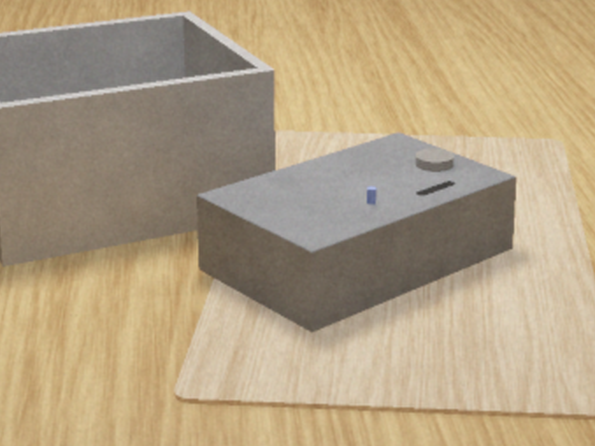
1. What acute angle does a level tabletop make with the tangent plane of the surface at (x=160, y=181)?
90 degrees.
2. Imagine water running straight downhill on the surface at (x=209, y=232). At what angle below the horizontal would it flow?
90 degrees.
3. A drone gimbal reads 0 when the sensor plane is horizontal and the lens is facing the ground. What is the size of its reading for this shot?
66 degrees.
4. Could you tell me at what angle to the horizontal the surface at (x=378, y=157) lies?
0 degrees.
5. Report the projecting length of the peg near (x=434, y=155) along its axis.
0.6 cm.
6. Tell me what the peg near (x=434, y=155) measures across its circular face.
2.3 cm.
